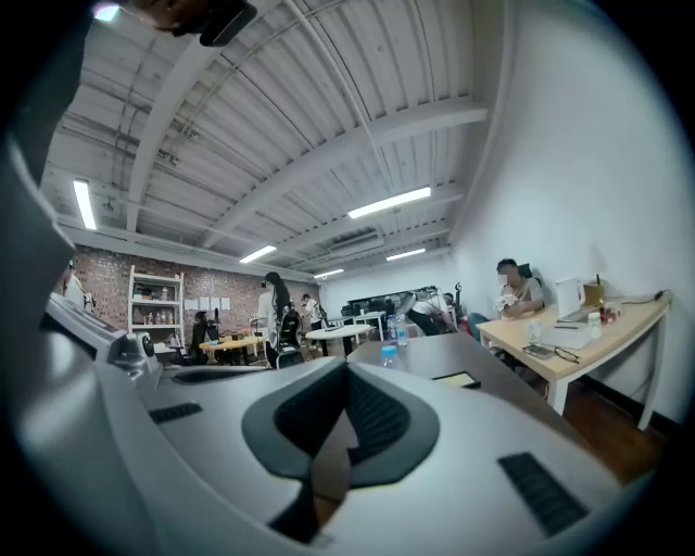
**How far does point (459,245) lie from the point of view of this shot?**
The depth is 4.00 m.

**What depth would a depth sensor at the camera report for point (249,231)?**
Approximately 3.40 m.

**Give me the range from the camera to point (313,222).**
Maybe 3.54 m.

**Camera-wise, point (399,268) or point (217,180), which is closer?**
Point (217,180), I think.

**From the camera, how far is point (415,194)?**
Estimated at 2.06 m.

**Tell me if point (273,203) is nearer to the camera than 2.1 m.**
No

